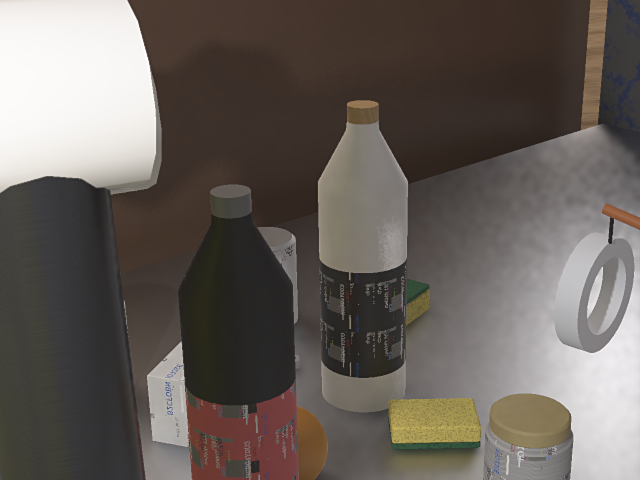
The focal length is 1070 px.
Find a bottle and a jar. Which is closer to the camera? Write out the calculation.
Bottle: pixel (238, 350), depth ≈ 78.9 cm
Jar: pixel (528, 439), depth ≈ 87.4 cm
Depths: 78.9 < 87.4
Closer to the camera: bottle
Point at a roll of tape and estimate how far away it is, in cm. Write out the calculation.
Position in the image: (580, 289)
Edge pixels: (576, 348), (608, 243)
Apparent size = √((608 − 576)² + (348 − 243)²) = 110 px
Physical size ≈ 10.1 cm
Distance from the camera = focal length × physical size ÷ apparent size = 1070 × 10.1 ÷ 110 = 98.2 cm
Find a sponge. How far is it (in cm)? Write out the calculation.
Position in the image: (434, 423)
Edge pixels: (389, 424), (479, 422)
Apparent size = √((479 − 389)² + (424 − 422)²) = 90 px
Physical size ≈ 8.6 cm
Distance from the camera = focal length × physical size ÷ apparent size = 1070 × 8.6 ÷ 90 = 102.2 cm
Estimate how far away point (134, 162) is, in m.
0.526
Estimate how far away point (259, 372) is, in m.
0.800
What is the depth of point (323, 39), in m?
1.634
